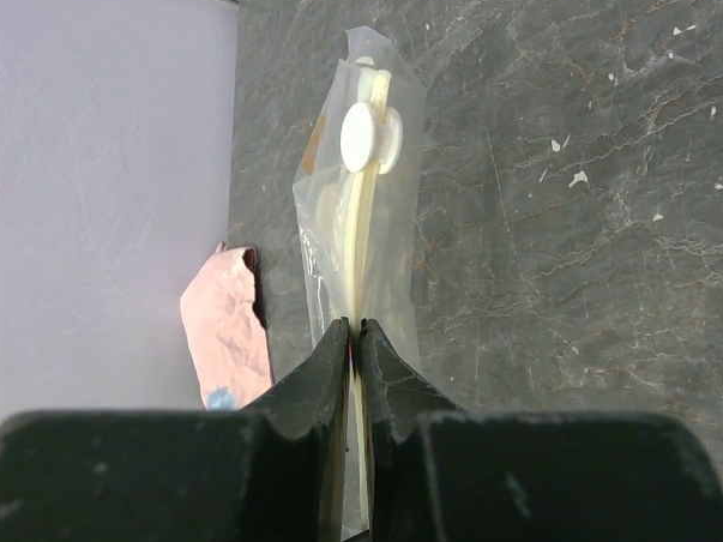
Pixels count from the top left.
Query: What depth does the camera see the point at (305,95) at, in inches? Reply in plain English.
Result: The point at (305,95) has a depth from the camera of 20.7 inches.
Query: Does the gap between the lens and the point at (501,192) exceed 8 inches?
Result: Yes.
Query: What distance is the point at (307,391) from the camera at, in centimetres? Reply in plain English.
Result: The point at (307,391) has a depth from the camera of 8.8 centimetres.
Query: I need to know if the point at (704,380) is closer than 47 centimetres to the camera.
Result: Yes.
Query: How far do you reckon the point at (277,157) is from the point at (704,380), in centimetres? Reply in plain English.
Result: As the crow flies, the point at (277,157) to the point at (704,380) is 49.9 centimetres.
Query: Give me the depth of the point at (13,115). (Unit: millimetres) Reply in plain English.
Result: The point at (13,115) sits 648 millimetres from the camera.
